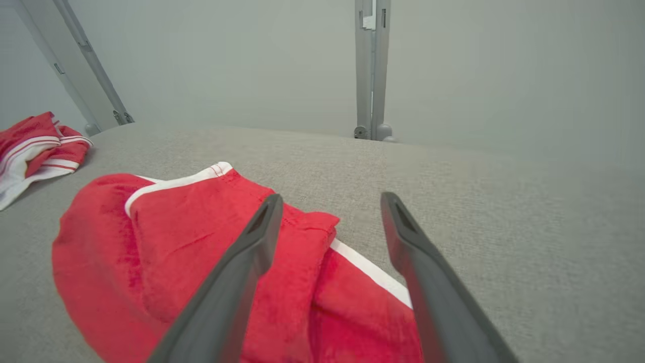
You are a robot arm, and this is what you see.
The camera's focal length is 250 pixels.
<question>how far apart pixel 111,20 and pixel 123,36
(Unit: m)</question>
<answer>0.054 meters</answer>
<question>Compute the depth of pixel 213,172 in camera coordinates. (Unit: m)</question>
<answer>0.245 meters</answer>
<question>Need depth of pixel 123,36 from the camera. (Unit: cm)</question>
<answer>77.5 centimeters</answer>
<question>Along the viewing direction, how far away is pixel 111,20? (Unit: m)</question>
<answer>0.754 meters</answer>
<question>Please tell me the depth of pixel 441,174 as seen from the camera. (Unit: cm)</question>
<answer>27.8 centimeters</answer>
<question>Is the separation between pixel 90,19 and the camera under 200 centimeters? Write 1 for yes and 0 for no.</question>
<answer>1</answer>
